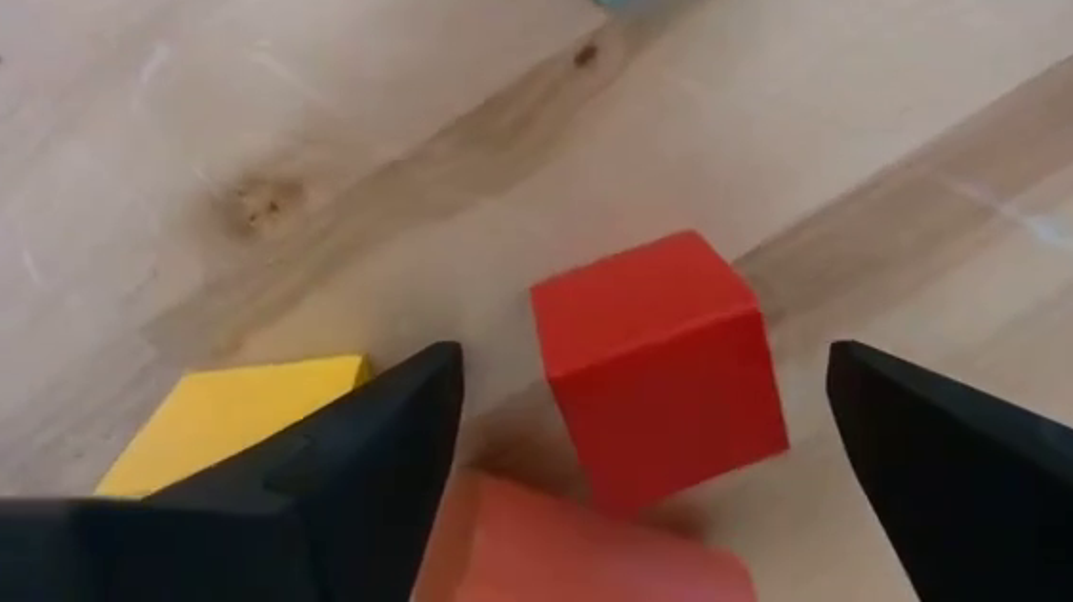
Q: Treating the picture as a map oriented with north at the top, which is further south: the yellow block seen at x=227, y=408 or the red block seen at x=647, y=317?
A: the yellow block
Q: Plotting raw top-origin pixel (x, y) centers on a standard y-up chart, which point sits nearer the chart's top, the yellow block seen at x=227, y=408 or the red block seen at x=647, y=317?
A: the yellow block
Q: With a barrier placed midway between the yellow block seen at x=227, y=408 and the red block seen at x=647, y=317, which side of it in the image, right or left, would the arm reach to grab the yellow block seen at x=227, y=408?
A: left
